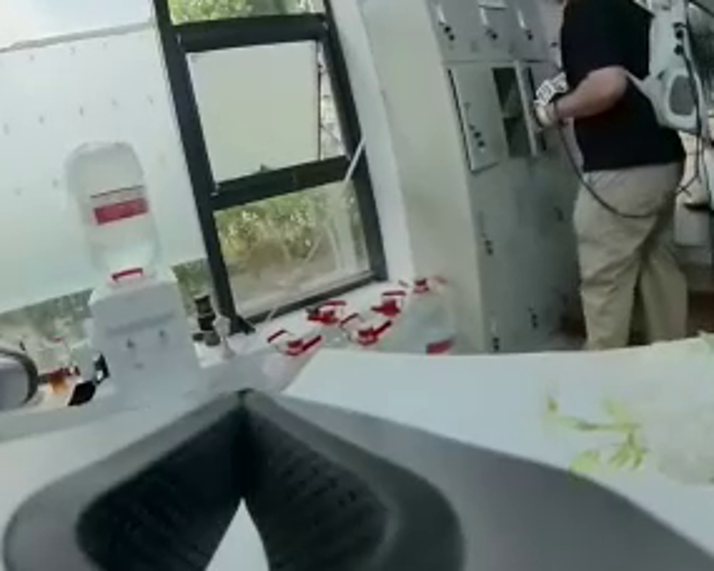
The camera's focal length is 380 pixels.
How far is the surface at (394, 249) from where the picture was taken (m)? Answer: 2.14
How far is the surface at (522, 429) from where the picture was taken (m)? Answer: 0.49
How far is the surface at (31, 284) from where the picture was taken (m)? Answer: 1.33
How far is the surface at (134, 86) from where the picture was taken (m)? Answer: 1.41
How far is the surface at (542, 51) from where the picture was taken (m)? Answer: 1.77
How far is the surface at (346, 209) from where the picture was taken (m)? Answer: 2.21
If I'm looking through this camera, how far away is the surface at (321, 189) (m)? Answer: 2.08
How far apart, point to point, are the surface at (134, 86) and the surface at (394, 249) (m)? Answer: 1.62
